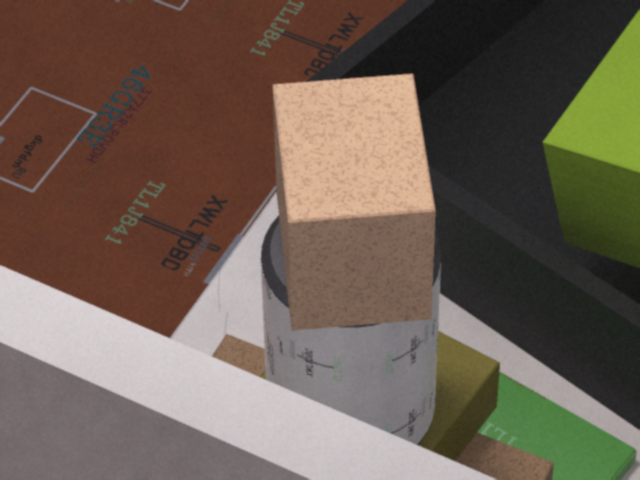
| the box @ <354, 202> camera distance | 95 centimetres. |
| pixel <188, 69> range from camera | 238 centimetres. |
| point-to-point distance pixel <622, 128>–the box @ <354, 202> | 28 centimetres. |
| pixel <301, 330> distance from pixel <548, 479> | 18 centimetres. |
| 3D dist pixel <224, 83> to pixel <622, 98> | 119 centimetres. |
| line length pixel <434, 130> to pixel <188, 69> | 105 centimetres. |
